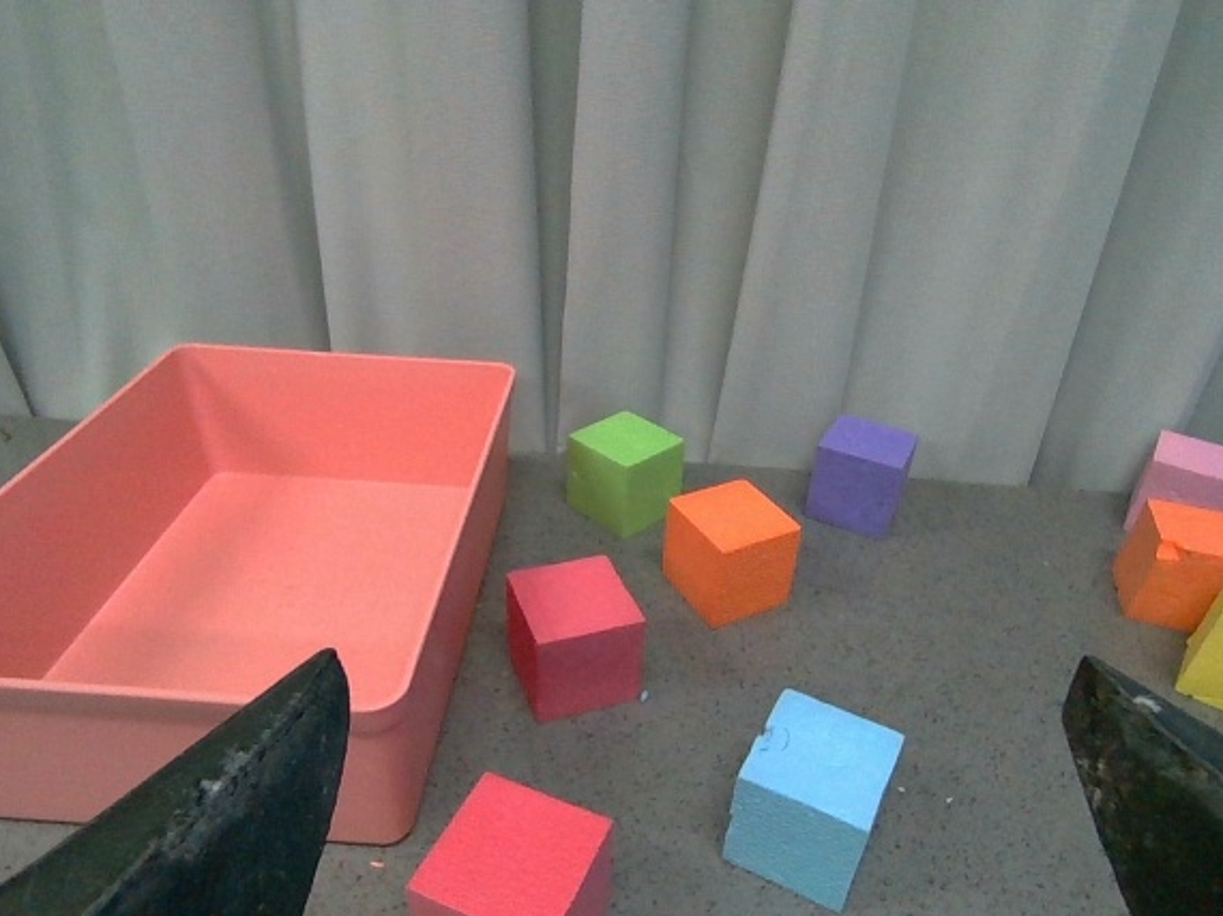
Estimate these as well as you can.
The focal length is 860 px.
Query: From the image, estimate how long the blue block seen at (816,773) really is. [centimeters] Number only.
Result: 8.2
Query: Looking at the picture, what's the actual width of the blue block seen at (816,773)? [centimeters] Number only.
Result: 5.6
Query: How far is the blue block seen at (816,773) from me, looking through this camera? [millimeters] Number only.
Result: 367
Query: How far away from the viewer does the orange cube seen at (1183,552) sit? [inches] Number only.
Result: 20.9
